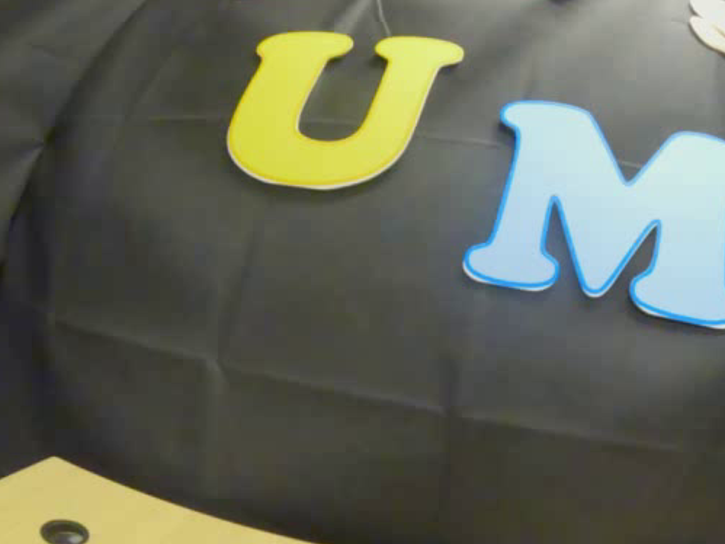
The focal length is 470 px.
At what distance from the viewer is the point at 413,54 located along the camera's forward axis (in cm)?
75.1

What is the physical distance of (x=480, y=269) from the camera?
62.5cm

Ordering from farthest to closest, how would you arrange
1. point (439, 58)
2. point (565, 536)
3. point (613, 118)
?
point (439, 58) > point (613, 118) > point (565, 536)

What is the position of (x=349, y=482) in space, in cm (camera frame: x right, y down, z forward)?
(-3.1, 31.5, 57.3)

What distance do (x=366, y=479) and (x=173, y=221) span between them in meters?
0.54

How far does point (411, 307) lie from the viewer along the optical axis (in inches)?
24.72

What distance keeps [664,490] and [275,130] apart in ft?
2.89

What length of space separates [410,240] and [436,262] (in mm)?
52

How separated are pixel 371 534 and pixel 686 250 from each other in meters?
0.66

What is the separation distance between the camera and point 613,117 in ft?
2.14

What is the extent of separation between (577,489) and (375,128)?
0.68m

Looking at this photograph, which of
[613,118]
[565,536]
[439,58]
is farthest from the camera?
[439,58]

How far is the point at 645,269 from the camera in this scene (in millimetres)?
584

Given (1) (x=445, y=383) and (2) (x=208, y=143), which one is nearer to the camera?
(1) (x=445, y=383)

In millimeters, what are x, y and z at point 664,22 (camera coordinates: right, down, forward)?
(536, -630, 684)

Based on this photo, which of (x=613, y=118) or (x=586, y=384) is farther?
(x=613, y=118)

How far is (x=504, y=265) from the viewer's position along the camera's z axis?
622 mm

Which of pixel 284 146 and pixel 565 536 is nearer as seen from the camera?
pixel 565 536

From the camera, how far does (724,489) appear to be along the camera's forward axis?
0.47 meters

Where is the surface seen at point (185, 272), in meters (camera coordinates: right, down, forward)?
(-0.277, -0.010, 0.691)

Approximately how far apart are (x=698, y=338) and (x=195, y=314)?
74.7cm

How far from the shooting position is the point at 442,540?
20.85 inches

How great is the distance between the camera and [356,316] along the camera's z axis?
63.6 cm
